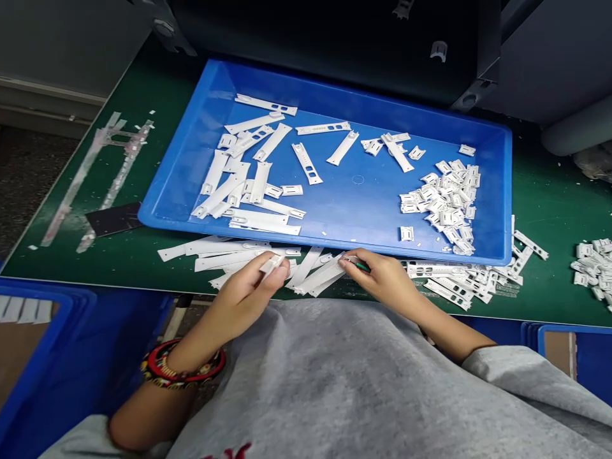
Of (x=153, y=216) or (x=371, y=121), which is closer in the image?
(x=153, y=216)

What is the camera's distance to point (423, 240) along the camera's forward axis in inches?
14.52

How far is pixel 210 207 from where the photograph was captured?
1.254ft

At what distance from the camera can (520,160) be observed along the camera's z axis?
411 millimetres

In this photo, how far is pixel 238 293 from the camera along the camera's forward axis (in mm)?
210

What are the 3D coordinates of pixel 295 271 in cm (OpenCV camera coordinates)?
(-1.4, 9.3, 36.3)

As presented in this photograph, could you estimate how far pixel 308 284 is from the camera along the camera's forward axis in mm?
316

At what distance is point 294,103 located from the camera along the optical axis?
0.419m

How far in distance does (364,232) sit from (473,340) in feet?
0.836

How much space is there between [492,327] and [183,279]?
2.178ft

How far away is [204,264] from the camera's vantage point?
0.372 m

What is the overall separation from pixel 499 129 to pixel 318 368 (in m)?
0.577

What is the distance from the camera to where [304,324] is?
11.29 inches

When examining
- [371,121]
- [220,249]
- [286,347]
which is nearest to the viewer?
[286,347]

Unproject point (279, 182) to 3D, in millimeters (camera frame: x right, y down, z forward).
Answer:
(-43, -112, 391)

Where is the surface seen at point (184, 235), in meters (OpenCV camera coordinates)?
(-0.187, 0.012, 0.384)

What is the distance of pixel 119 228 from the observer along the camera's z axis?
0.399 m

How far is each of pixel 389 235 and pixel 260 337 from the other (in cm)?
28.0

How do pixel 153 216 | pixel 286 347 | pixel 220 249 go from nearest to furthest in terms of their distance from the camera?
1. pixel 286 347
2. pixel 153 216
3. pixel 220 249

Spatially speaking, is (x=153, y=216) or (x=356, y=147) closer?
(x=153, y=216)

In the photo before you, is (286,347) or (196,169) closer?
(286,347)

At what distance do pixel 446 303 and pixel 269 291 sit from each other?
356 mm

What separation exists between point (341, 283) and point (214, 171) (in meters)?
0.338
